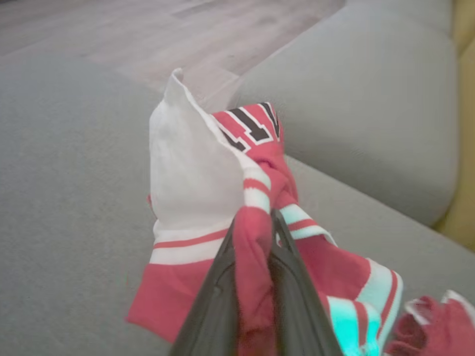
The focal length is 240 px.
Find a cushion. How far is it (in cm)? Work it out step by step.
Pixel: (356, 84)
Endpoints: (280, 50), (458, 141)
Span in pixels = √((458 − 280)² + (141 − 50)²) = 200 px
True span ≈ 52.0 cm
Distance = focal length × true span / span in pixels = 240 × 52.0 / 200 = 62.4 cm
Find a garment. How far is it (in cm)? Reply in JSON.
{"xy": [443, 329], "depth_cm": 21.8}
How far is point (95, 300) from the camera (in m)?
0.236
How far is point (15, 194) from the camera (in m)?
0.287
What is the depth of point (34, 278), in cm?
24.0
